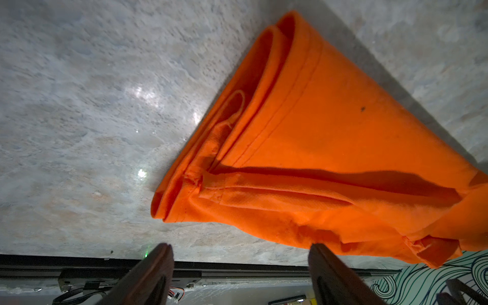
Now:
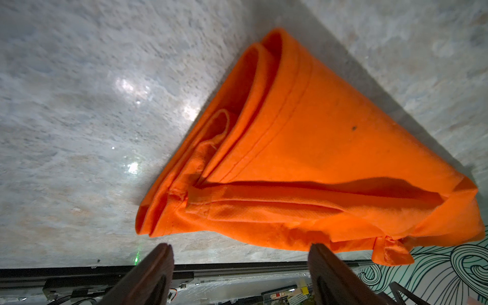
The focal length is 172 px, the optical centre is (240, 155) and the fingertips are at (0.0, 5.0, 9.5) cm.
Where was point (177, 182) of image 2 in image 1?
[192, 165]
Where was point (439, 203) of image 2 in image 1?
[456, 200]
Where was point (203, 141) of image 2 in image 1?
[219, 123]
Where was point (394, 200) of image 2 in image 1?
[407, 196]
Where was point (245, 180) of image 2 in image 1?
[257, 165]
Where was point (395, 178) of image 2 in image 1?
[406, 172]
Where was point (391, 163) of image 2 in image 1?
[401, 153]
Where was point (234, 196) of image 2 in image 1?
[246, 183]
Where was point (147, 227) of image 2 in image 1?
[162, 211]
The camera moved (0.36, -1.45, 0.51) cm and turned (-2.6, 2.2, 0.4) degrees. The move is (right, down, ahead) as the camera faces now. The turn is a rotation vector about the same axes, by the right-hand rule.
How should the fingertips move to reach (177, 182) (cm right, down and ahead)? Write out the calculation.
Match in image 1: (192, 165)
Lens distortion: small
Corrected for the turn = (192, 165) rotated by (2.6, -2.2, -0.4) degrees = (185, 158)
Disparity in y = 158 - 182 = -24 px
Pixels from centre = 158 - 155 = 3 px
Depth = (focal length * move down - pixels from centre * move ahead) / disparity = (172 * (-1.45) - 3 * 0.51) / (-24) = (-249.4 - 1.53) / (-24) = -250.93 / (-24) = 10.5 cm
Right of the camera: about -3.9 cm
Down from the camera: about 1.5 cm
Offset = (right, down, depth) - fingertips = (-3.9, 1.5, 10.5) - (0.0, 5.0, 9.5) = (-3.9, -3.5, 1.0) cm
If I closed now, would that point be between the fingertips? no
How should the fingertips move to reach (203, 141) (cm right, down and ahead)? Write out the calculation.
Match in image 1: (219, 123)
Lens distortion: small
Corrected for the turn = (219, 123) rotated by (2.6, -2.2, -0.4) degrees = (212, 115)
Disparity in y = 115 - 141 = -26 px
Pixels from centre = 115 - 155 = -40 px
Depth = (focal length * move down - pixels from centre * move ahead) / disparity = (172 * (-1.45) - (-40) * 0.51) / (-26) = (-249.4 - (-20.4)) / (-26) = -229 / (-26) = 8.8 cm
Right of the camera = (x - centre x) * depth / focal length = (203 - 240) * 8.8 / 172 = -1.9 cm
Down from the camera = (y - centre y) * depth / focal length = (141 - 155) * 8.8 / 172 = -0.7 cm
Offset = (right, down, depth) - fingertips = (-1.9, -0.7, 8.8) - (0.0, 5.0, 9.5) = (-1.9, -5.7, -0.7) cm
If I closed now, would that point be between the fingertips? no
